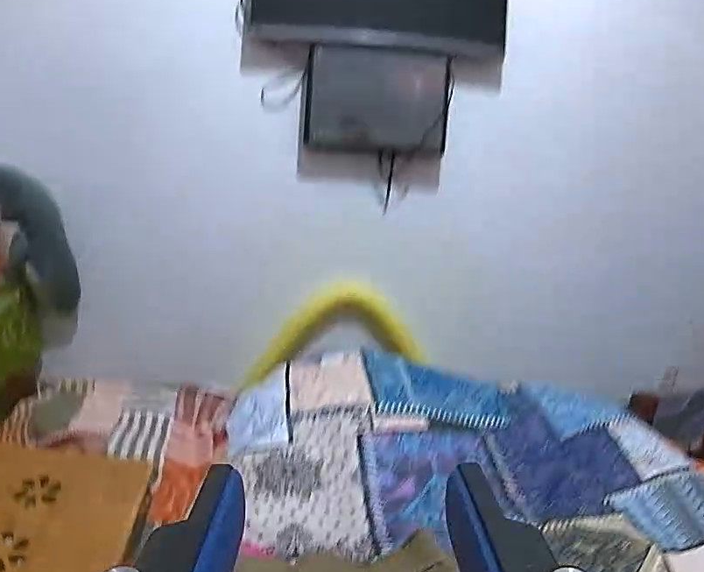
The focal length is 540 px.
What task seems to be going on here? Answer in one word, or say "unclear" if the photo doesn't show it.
Unclear

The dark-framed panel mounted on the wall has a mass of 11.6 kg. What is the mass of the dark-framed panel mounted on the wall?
The panel has a mass of 11.6 kg.

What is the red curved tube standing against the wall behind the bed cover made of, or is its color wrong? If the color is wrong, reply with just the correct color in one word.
Yellow

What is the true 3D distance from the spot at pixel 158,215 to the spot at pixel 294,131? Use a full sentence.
The spot at pixel 294,131 lies at a distance from the spot at pixel 158,215 of about 48 cm.

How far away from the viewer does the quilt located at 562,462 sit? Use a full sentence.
The camera sees the quilt located at 562,462 at a depth of 75 cm.

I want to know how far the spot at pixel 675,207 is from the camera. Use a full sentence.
Looking through the camera, the spot at pixel 675,207 is about 168 cm away.

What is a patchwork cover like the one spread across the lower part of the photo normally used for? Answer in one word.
Warmth

